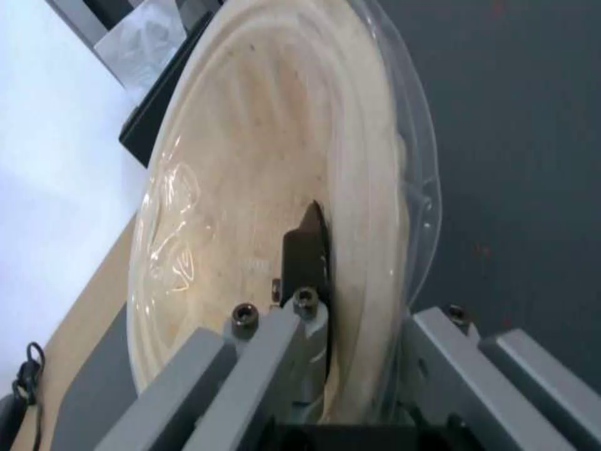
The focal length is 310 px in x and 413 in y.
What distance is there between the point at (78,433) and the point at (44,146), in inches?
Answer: approx. 16.4 in
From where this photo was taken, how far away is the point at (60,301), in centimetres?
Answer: approx. 58.4 cm
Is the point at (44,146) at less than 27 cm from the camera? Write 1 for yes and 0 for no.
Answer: 0
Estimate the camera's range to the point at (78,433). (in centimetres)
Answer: approx. 28.4 cm
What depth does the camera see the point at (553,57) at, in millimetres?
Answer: approx. 139 mm
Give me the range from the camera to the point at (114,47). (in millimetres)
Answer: approx. 438 mm
